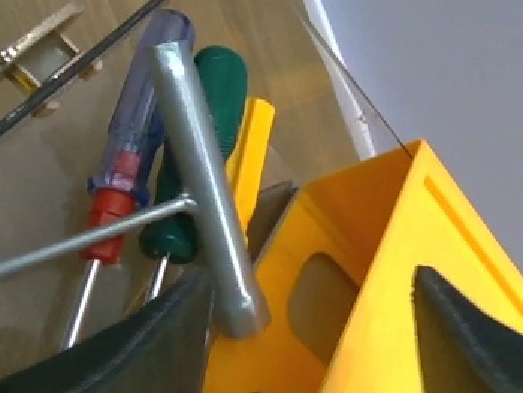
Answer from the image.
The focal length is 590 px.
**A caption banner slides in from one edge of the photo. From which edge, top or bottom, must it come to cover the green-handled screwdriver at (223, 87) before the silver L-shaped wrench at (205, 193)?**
Top

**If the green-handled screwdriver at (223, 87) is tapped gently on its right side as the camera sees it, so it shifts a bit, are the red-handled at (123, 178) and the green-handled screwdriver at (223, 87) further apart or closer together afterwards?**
Closer together

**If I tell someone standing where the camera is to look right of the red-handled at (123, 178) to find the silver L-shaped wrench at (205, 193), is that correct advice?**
Yes

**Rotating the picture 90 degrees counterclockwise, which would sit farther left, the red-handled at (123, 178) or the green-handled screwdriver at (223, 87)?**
The green-handled screwdriver

